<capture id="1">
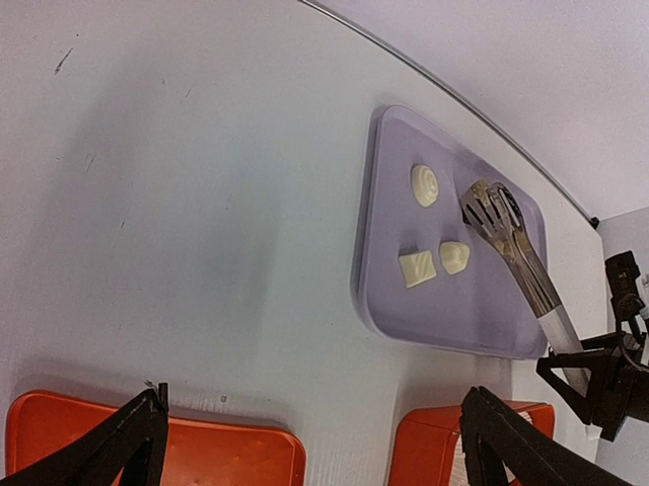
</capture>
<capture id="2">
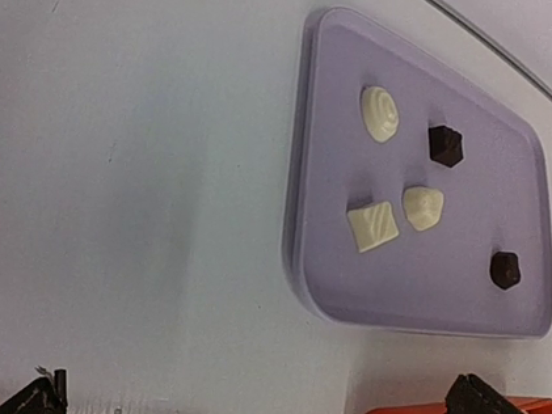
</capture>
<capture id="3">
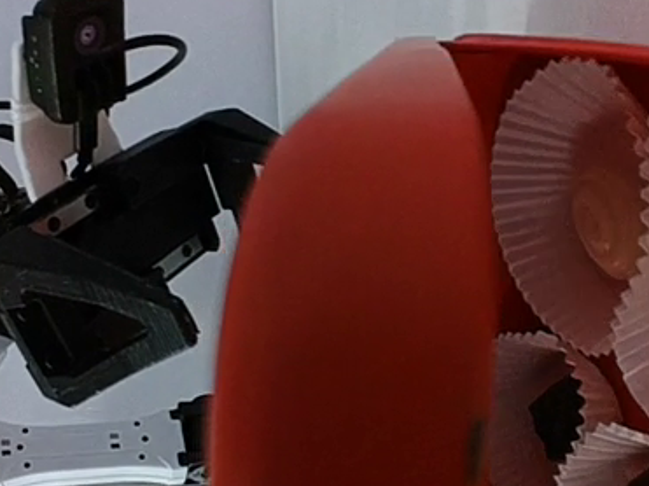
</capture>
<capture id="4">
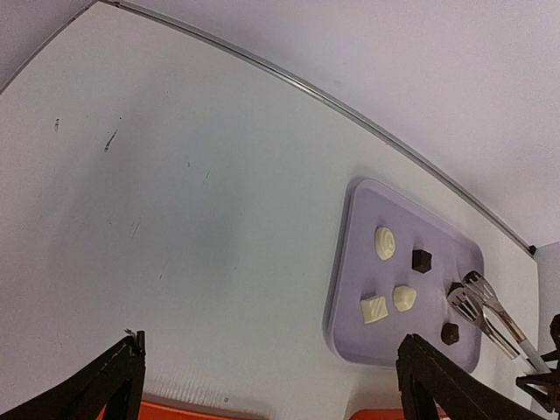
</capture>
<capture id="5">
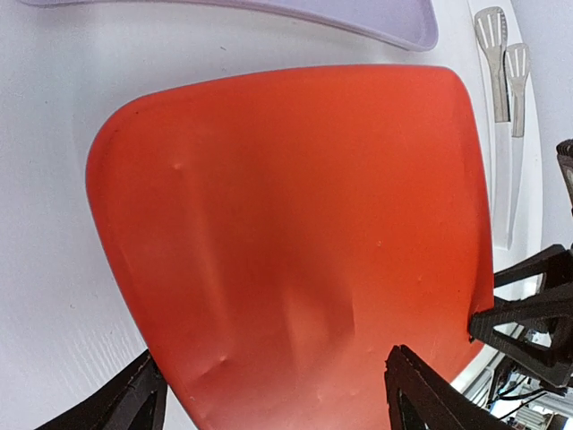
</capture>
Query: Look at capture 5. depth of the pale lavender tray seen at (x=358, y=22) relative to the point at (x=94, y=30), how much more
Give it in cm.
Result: 7.1 centimetres
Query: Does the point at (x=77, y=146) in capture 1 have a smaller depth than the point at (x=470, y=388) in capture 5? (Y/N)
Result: Y
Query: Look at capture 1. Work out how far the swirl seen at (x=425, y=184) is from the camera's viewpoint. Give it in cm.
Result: 30.6 centimetres
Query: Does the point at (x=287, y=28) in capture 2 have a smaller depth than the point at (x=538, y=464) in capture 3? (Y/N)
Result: N
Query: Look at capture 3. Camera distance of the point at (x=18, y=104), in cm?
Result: 21.3 centimetres
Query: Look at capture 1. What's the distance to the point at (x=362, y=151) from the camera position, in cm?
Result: 29.2 centimetres
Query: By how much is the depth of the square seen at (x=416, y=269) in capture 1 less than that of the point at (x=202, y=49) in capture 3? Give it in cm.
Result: 35.7 centimetres
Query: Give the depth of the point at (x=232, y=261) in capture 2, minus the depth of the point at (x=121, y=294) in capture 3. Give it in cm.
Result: 6.1 centimetres
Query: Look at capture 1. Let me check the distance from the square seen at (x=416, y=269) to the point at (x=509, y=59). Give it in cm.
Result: 31.9 centimetres
